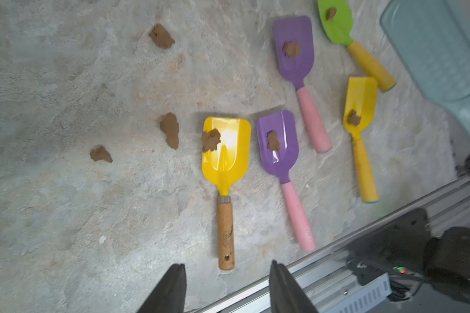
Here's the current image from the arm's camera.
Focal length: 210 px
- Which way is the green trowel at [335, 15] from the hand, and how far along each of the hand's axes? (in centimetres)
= right: 18.5, then up: 11.8, then forward: 36.9
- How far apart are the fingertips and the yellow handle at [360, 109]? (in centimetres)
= 38.3
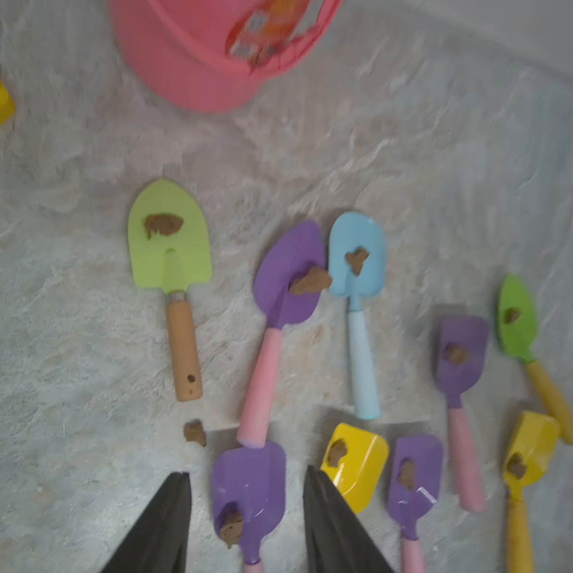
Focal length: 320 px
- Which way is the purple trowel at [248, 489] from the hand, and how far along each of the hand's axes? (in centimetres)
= left: 0.1, then down: 18.7, then forward: 12.7
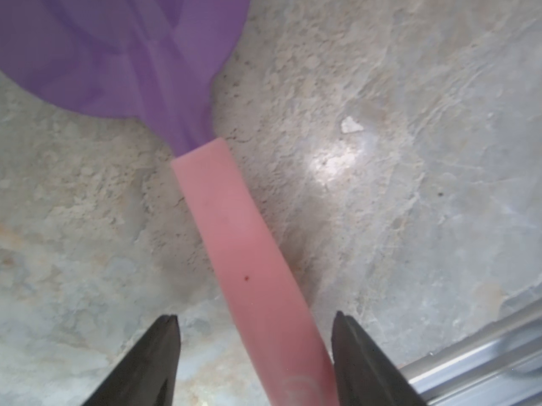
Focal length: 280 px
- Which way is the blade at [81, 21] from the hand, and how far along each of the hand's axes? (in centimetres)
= left: 4.8, then up: 8.6, then forward: 2.5
